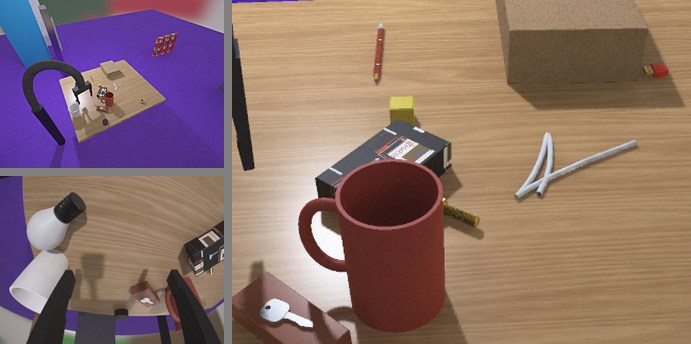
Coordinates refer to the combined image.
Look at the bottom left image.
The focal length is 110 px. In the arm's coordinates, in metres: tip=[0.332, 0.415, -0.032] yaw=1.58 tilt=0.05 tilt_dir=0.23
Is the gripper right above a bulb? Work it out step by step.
Bulb: at (54, 222)
Spot straight below the gripper: (119, 244)
Gap right in the picture ≈ -0.070 m
Gap up in the picture ≈ 0.058 m
Picture right, in the arm's axes = (cos(yaw), sin(yaw)) = (cos(1.58), sin(1.58)) = (-0.009, 1.000)
Picture up, in the arm's axes = (-sin(yaw), cos(yaw)) = (-1.000, -0.009)
Move = gap right × picture right + gap up × picture up = -0.070 × (-0.009, 1.000) + 0.058 × (-1.000, -0.009) = (-0.057, -0.071) m
Goal = tip + move = (0.332, 0.415) + (-0.057, -0.071) = (0.275, 0.344) m
Distance to move = √((-0.057)² + (-0.071)²) = 0.091 m
Lined up (within 0.02 m)? 0.091 ≥ 0.02, so no
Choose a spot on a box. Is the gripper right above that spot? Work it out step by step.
Box: at (144, 292)
Spot straight below the gripper: (119, 244)
Gap right in the picture ≈ 0.054 m
Gap up in the picture ≈ -0.103 m
Picture right, in the arm's axes = (cos(yaw), sin(yaw)) = (cos(1.58), sin(1.58)) = (-0.009, 1.000)
Picture up, in the arm's axes = (-sin(yaw), cos(yaw)) = (-1.000, -0.009)
Move = gap right × picture right + gap up × picture up = 0.054 × (-0.009, 1.000) + (-0.103) × (-1.000, -0.009) = (0.103, 0.055) m
Goal = tip + move = (0.332, 0.415) + (0.103, 0.055) = (0.435, 0.470) m
Distance to move = √(0.103² + 0.055²) = 0.117 m
Lined up (within 0.02 m)? 0.117 ≥ 0.02, so no
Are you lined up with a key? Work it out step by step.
Key: at (146, 300)
Spot straight below the gripper: (119, 244)
Gap right in the picture ≈ 0.065 m
Gap up in the picture ≈ -0.133 m
Picture right, in the arm's axes = (cos(yaw), sin(yaw)) = (cos(1.58), sin(1.58)) = (-0.009, 1.000)
Picture up, in the arm's axes = (-sin(yaw), cos(yaw)) = (-1.000, -0.009)
Move = gap right × picture right + gap up × picture up = 0.065 × (-0.009, 1.000) + (-0.133) × (-1.000, -0.009) = (0.132, 0.066) m
Goal = tip + move = (0.332, 0.415) + (0.132, 0.066) = (0.464, 0.481) m
Distance to move = √(0.132² + 0.066²) = 0.148 m
Lined up (within 0.02 m)? 0.148 ≥ 0.02, so no
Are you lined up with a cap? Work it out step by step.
Cap: at (121, 314)
Spot straight below the gripper: (119, 244)
Gap right in the picture ≈ 0.012 m
Gap up in the picture ≈ -0.227 m
Picture right, in the arm's axes = (cos(yaw), sin(yaw)) = (cos(1.58), sin(1.58)) = (-0.009, 1.000)
Picture up, in the arm's axes = (-sin(yaw), cos(yaw)) = (-1.000, -0.009)
Move = gap right × picture right + gap up × picture up = 0.012 × (-0.009, 1.000) + (-0.227) × (-1.000, -0.009) = (0.227, 0.014) m
Goal = tip + move = (0.332, 0.415) + (0.227, 0.014) = (0.559, 0.429) m
Distance to move = √(0.227² + 0.014²) = 0.227 m
Lined up (within 0.02 m)? 0.227 ≥ 0.02, so no
